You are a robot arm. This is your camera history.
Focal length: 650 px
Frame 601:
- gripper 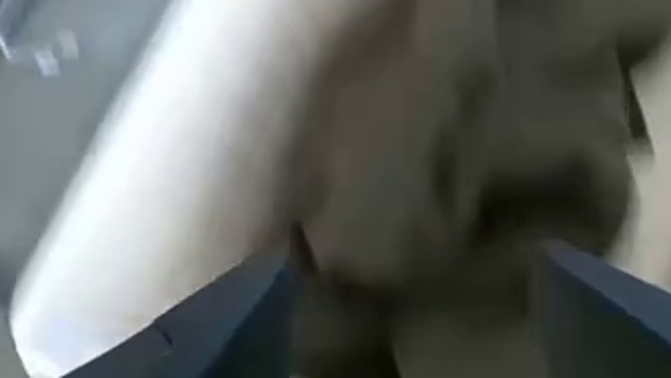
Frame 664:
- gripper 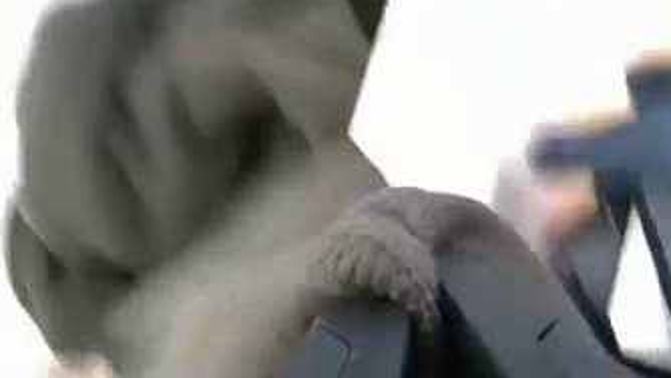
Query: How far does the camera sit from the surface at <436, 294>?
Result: ~88 mm
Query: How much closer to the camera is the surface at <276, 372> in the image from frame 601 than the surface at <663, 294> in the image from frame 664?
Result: 101 mm
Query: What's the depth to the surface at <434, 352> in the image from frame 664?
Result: ~86 mm
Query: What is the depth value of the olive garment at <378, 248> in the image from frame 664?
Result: ~88 mm
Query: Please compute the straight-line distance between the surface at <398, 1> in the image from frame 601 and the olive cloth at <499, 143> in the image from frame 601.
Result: ~154 mm
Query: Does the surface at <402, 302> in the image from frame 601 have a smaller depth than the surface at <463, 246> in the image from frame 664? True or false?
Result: false
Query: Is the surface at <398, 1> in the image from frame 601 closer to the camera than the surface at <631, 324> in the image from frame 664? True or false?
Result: false
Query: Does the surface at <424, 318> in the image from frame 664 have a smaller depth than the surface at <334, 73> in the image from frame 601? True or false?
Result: true
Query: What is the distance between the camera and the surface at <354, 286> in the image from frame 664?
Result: ~86 mm
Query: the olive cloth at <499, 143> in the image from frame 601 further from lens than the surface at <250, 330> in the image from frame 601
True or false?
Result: true
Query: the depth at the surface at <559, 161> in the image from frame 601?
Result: ~323 mm
